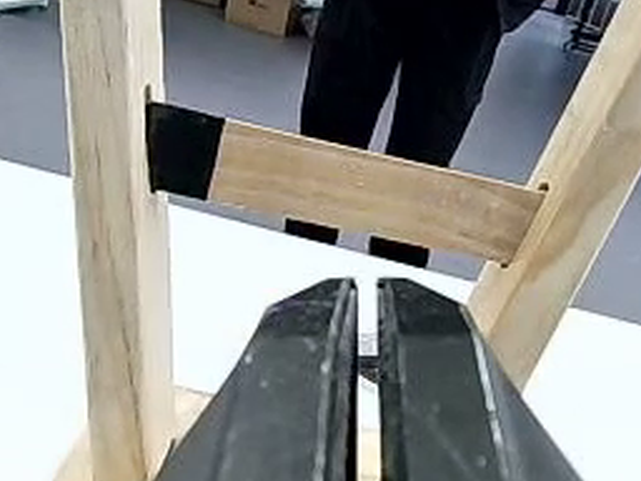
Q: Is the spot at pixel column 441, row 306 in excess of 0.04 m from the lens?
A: Yes.
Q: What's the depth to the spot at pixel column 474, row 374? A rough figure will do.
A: 0.07 m.
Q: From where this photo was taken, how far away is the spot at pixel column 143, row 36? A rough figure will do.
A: 0.20 m.
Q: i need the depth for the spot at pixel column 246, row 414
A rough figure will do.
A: 0.07 m.
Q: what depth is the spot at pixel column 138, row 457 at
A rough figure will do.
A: 0.22 m.
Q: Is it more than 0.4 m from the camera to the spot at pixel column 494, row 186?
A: No.
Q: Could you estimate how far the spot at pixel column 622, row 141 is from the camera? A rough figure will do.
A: 0.20 m.
